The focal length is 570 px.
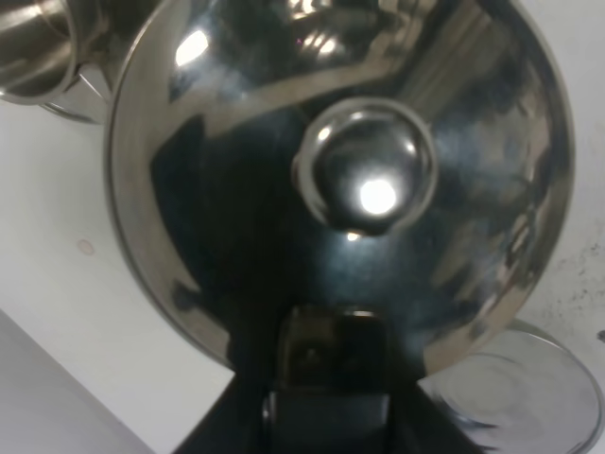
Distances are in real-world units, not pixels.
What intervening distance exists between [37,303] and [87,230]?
7.9 cm

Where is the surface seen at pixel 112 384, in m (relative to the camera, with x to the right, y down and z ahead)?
(-0.117, 0.098, 0.358)

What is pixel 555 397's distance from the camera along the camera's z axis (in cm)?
25.2

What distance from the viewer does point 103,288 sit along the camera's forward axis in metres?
0.310

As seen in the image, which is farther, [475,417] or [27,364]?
[27,364]

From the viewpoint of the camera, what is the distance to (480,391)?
264mm

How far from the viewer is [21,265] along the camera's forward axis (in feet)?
1.062

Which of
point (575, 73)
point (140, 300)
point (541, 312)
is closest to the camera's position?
point (575, 73)

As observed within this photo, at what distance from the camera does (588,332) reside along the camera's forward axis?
0.230m

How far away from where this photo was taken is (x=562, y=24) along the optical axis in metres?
0.175

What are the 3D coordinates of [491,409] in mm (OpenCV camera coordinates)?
(87, 85, 267)

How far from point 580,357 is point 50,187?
9.91 inches

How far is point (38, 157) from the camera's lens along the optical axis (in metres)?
0.276

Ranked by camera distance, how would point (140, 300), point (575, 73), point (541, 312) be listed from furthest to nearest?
point (140, 300) > point (541, 312) > point (575, 73)

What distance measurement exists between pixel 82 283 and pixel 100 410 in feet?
0.365

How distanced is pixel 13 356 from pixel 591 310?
13.10 inches

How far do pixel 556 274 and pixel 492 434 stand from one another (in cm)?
9.6

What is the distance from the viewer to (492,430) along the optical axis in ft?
0.895

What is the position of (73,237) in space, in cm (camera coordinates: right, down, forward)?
(-11.7, 0.6, 29.7)

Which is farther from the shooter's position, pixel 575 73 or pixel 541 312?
pixel 541 312

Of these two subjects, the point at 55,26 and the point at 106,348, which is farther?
the point at 106,348

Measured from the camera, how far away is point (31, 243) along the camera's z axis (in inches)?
12.24

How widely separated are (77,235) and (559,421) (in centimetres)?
24.5
